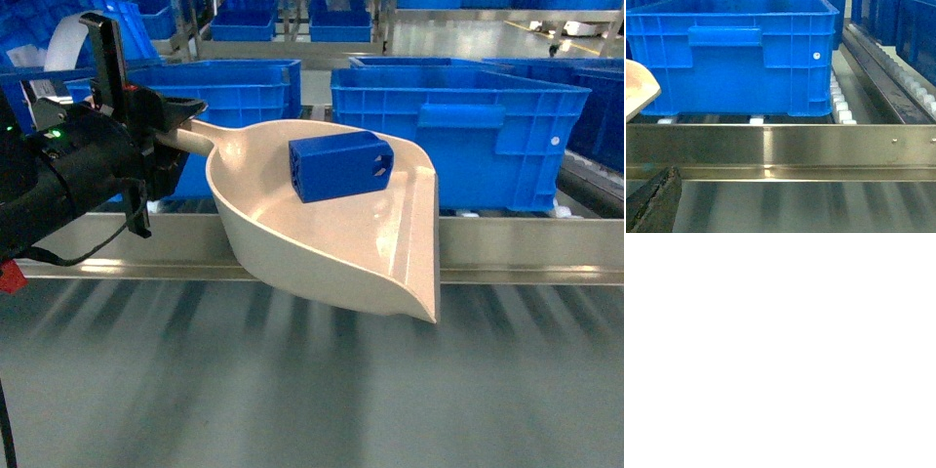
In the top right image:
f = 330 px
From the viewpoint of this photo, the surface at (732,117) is 21.4 inches away.
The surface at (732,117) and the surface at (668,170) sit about 17.8 inches from each other.
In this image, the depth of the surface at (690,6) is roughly 30.0 inches.
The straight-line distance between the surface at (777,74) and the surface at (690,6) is 15.6 inches.
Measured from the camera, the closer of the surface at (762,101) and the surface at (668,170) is the surface at (668,170).
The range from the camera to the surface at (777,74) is 19.3 inches.
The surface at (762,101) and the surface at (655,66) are 6.6 inches apart.
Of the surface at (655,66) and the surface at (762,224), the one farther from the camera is the surface at (762,224).
